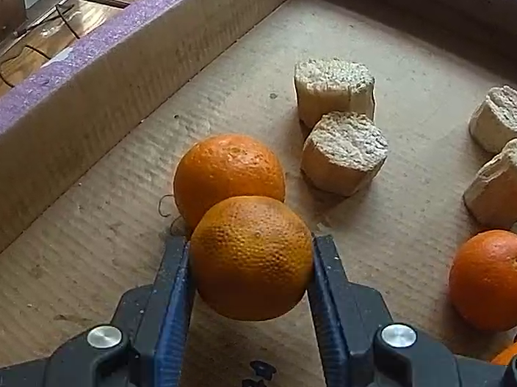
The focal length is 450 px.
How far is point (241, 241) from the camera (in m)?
0.10
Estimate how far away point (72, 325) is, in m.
0.12
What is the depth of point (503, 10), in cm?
23.8
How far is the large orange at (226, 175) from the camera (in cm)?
14.0
